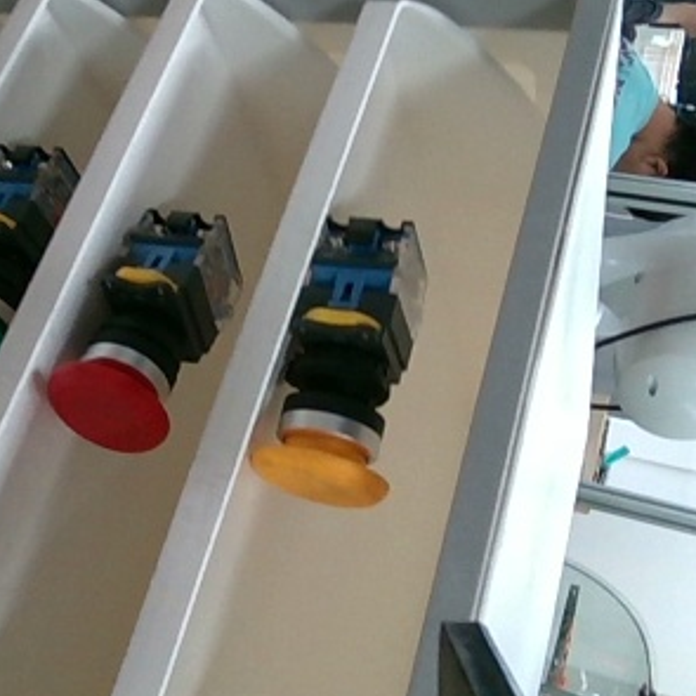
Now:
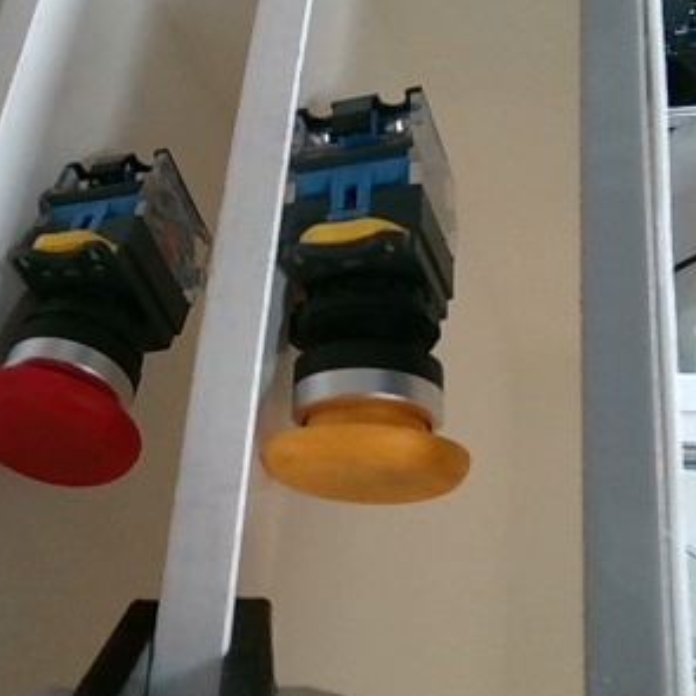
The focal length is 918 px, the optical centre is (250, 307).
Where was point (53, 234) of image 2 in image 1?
[132, 268]
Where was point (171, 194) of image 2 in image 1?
[221, 250]
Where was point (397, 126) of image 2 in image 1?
[390, 246]
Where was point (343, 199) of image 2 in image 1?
[342, 291]
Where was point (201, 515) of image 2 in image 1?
[211, 493]
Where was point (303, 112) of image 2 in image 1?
[329, 218]
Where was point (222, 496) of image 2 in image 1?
[227, 484]
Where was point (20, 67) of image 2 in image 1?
[131, 141]
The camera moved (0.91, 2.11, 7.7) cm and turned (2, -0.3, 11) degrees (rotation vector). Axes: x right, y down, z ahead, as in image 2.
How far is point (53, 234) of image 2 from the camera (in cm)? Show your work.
Match in image 1: (132, 268)
Lens distortion: small
With the camera's turn undone = (132, 268) rotated by (-2, 0.3, -11) degrees = (135, 323)
Parallax in y = 323 - 234 = 89 px
Pixels from centre = 323 - 307 = 16 px
Depth = (focal length * move down - pixels from centre * move ahead) / parallax = (918 * 2.11 - 16 * 7.7) / 89 = (1936.98 - 123.2) / 89 = 1813.78 / 89 = 20.4 cm
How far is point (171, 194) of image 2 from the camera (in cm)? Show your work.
Match in image 1: (221, 250)
Lens distortion: small
With the camera's turn undone = (221, 250) rotated by (-2, 0.3, -11) degrees = (219, 288)
Parallax in y = 288 - 194 = 94 px
Pixels from centre = 288 - 307 = -19 px
Depth = (focal length * move down - pixels from centre * move ahead) / parallax = (918 * 2.11 - (-19) * 7.7) / 94 = (1936.98 - (-146.3)) / 94 = 2083.28 / 94 = 22.2 cm
